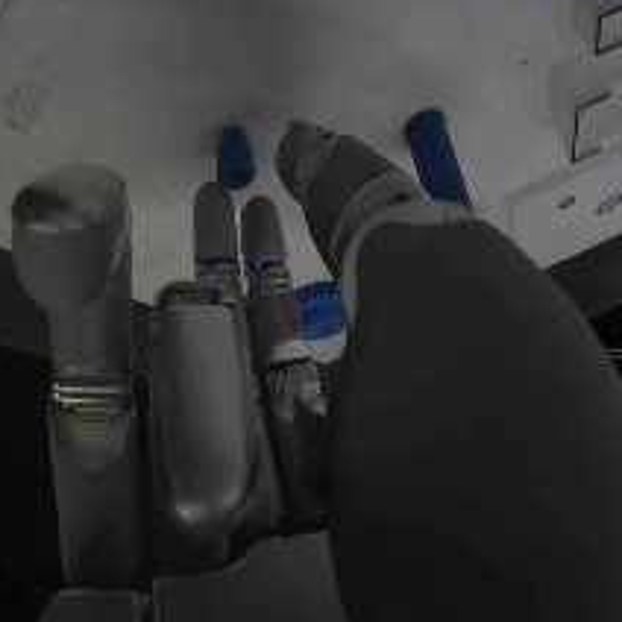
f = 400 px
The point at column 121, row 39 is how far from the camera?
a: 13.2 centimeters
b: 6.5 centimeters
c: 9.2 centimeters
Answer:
c
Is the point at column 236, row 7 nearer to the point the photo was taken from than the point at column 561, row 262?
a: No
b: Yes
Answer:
b
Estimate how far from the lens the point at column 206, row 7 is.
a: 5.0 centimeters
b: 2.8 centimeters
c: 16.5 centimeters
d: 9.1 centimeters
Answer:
d
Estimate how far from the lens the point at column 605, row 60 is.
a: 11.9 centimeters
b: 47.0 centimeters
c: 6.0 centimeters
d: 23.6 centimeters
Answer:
a
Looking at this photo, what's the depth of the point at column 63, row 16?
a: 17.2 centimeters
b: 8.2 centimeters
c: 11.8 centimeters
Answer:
b
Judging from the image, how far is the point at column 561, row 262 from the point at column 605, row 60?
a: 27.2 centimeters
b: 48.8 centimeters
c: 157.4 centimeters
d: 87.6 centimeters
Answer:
a
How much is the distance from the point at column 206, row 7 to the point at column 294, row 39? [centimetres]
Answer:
2.7 centimeters
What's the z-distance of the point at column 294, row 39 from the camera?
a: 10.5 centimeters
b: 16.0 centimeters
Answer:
a
